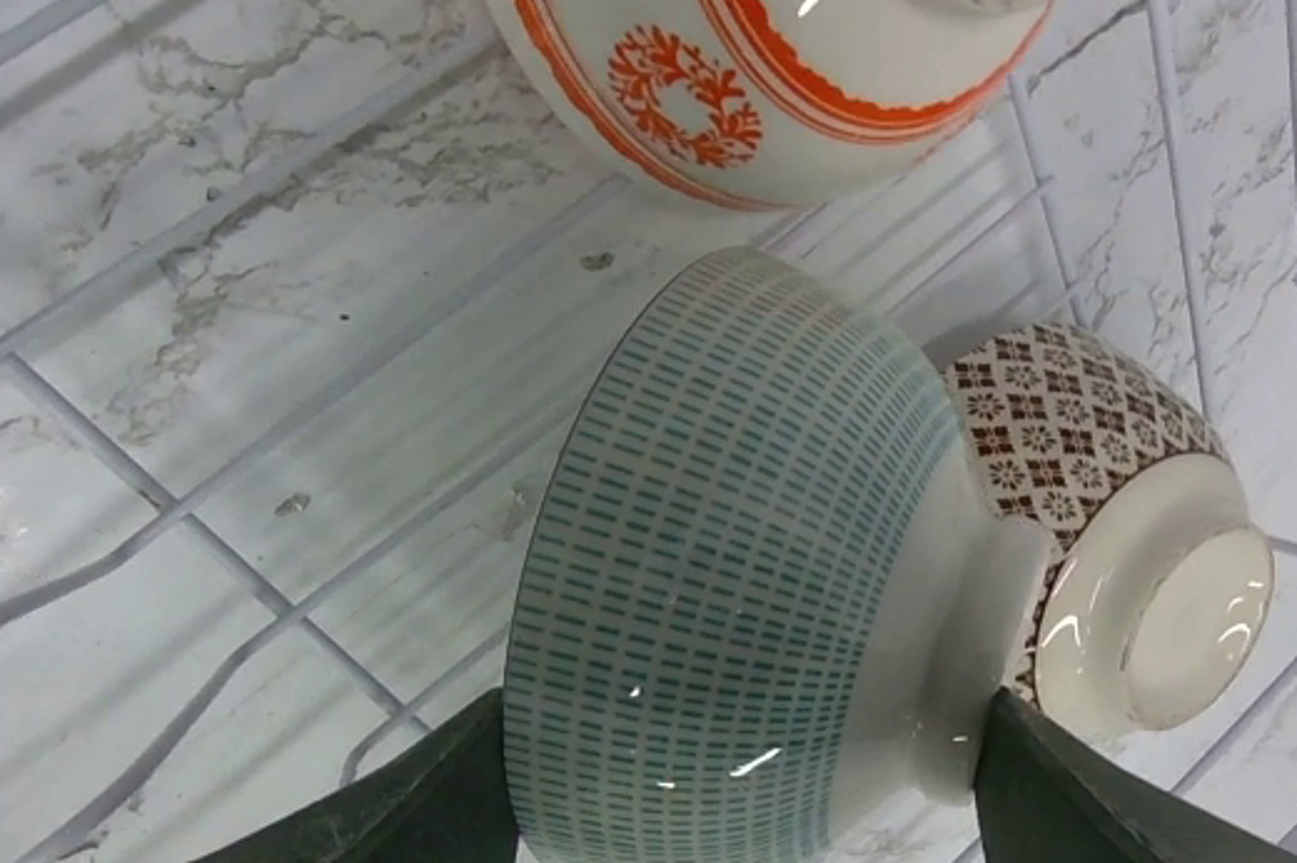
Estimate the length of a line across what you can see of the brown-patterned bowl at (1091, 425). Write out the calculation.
True span ≈ 10.0 cm
Edges: (1076, 329), (1168, 728)
Span in the image = sqrt((1168 - 1076)^2 + (728 - 329)^2) = 409 px
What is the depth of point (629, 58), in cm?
14.3
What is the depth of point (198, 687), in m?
0.196
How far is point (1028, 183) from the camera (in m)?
0.254
